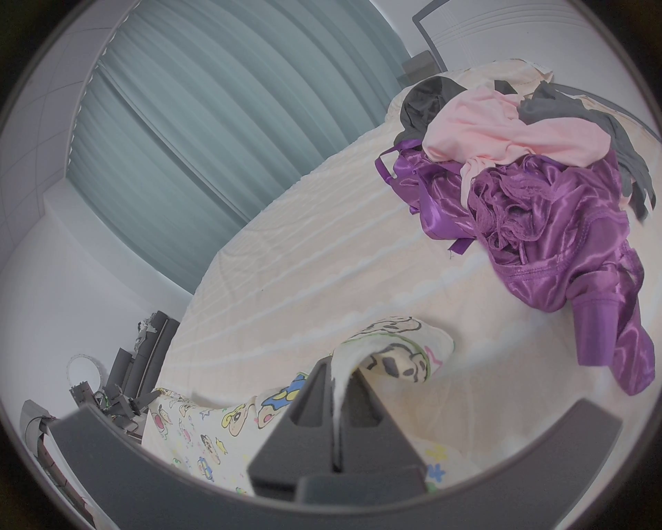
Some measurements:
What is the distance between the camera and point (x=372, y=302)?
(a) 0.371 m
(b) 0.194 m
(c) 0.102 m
b
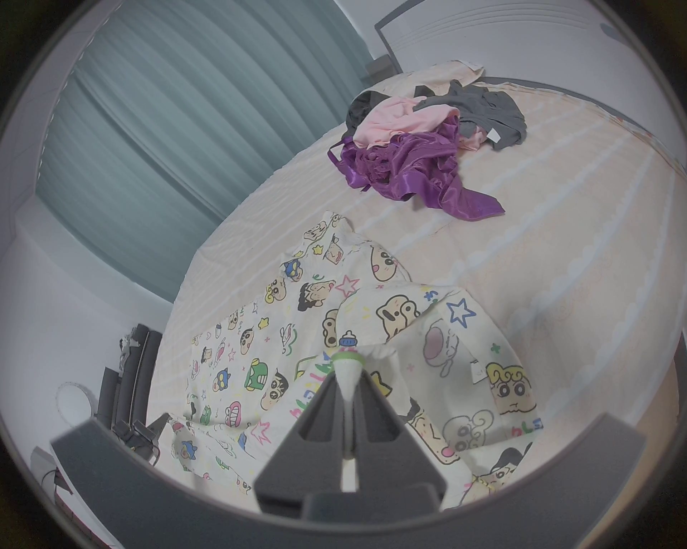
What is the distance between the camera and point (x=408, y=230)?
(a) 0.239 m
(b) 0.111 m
a
